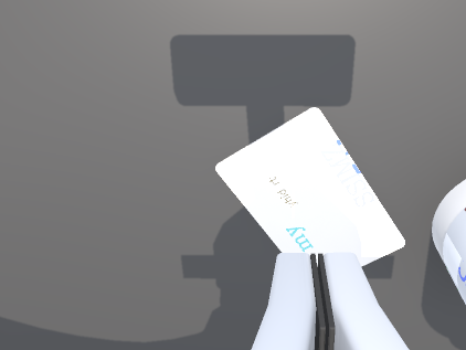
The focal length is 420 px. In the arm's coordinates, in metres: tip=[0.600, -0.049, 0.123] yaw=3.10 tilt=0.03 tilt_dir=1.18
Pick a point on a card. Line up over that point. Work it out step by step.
Card: pixel (310, 192)
Spot straight below the gripper: (300, 145)
Gap right in the picture ≈ 0.005 m
Gap up in the picture ≈ -0.024 m
Picture right, in the arm's axes = (cos(yaw), sin(yaw)) = (cos(3.10), sin(3.10)) = (-0.999, 0.042)
Picture up, in the arm's axes = (-sin(yaw), cos(yaw)) = (-0.042, -0.999)
Move = gap right * picture right + gap up * picture up = 0.005 * (-0.999, 0.042) + (-0.024) * (-0.042, -0.999) = (-0.004, 0.024) m
Target = tip + move = (0.600, -0.049) + (-0.004, 0.024) = (0.596, -0.025) m
Length of the move = sqrt((-0.004)^2 + 0.024^2) = 0.024 m
Lined up before moving (within 0.02 m)? 0.024 >= 0.02, so no
